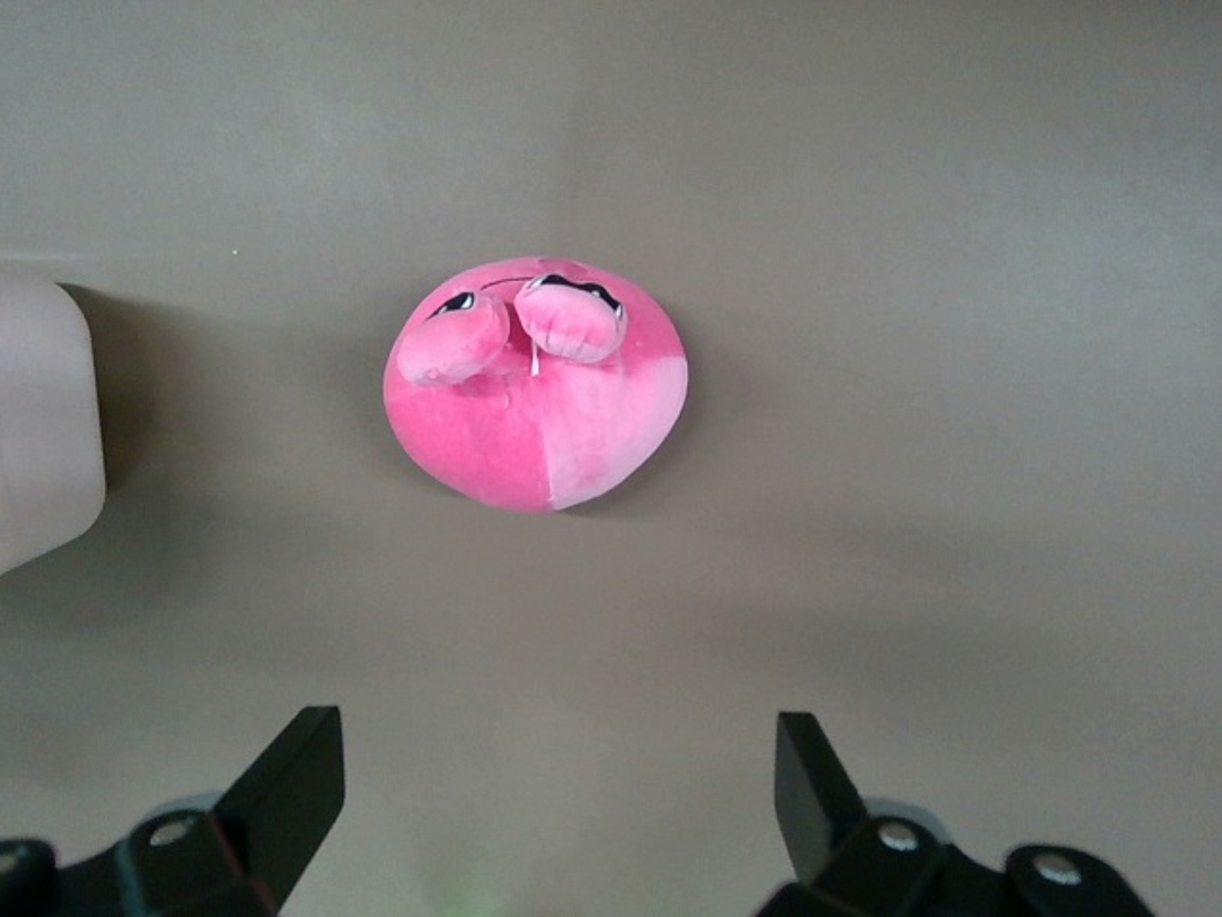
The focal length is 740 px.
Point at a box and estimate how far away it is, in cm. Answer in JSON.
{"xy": [42, 430], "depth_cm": 45.4}
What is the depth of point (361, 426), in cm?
54.8
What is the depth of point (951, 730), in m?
0.583
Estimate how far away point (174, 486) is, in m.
0.562
